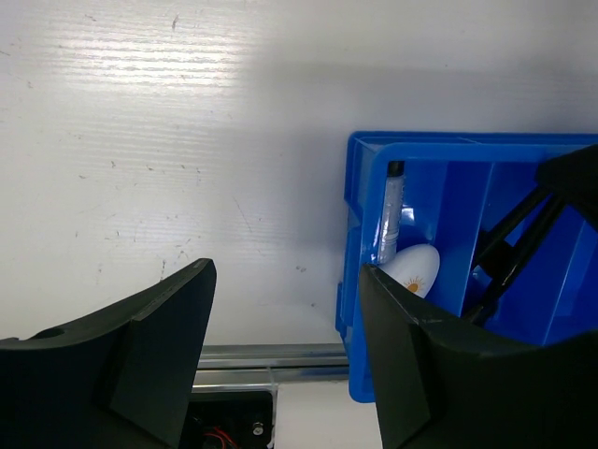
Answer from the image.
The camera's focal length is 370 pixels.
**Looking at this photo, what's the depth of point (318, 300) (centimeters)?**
Estimated at 34.3 cm.

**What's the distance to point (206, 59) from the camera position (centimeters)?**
Around 25.7 cm.

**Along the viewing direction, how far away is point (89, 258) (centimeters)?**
Point (89, 258) sits about 30.2 cm away.

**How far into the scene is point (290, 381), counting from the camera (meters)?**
It's roughly 0.370 m from the lens.

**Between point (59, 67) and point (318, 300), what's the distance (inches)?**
That's roughly 10.7 in.

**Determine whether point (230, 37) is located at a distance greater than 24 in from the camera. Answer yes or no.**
No

